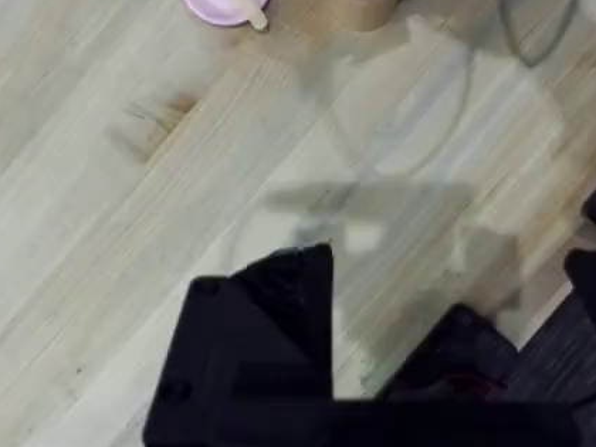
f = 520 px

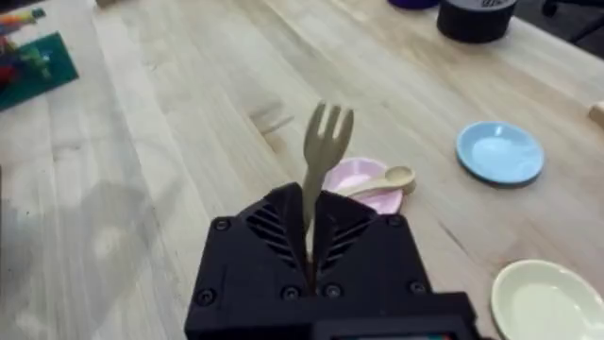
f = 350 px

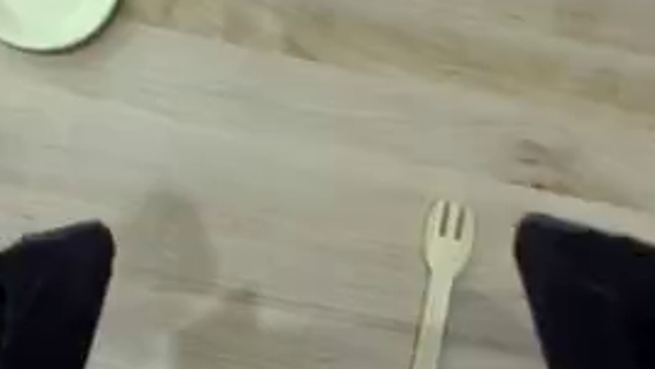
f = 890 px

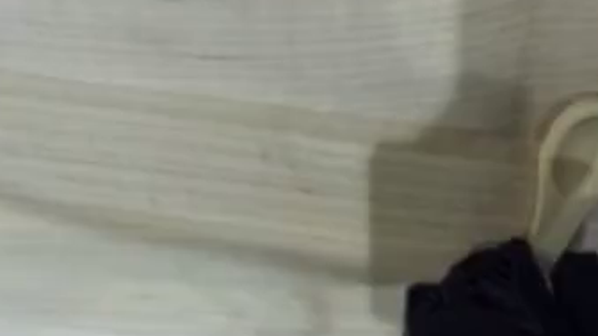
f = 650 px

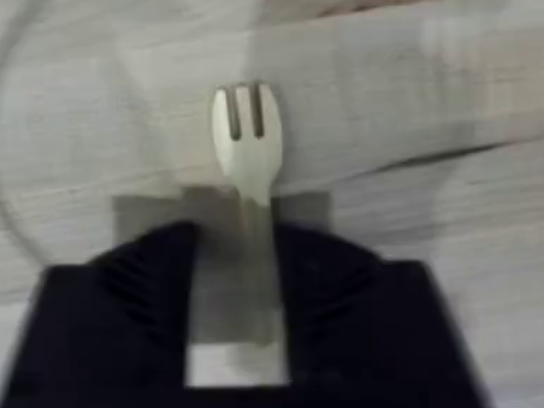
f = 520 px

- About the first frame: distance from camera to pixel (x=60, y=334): 19 inches
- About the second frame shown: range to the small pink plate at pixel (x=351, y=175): 14 inches
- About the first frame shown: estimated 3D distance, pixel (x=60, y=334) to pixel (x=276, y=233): 8 inches
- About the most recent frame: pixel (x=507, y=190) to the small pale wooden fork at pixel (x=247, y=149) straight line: 4 inches
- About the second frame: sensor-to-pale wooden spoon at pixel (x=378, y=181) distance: 13 inches
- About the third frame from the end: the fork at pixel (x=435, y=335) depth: 18 inches
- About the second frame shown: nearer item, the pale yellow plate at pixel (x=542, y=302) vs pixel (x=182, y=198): The pale yellow plate at pixel (x=542, y=302)
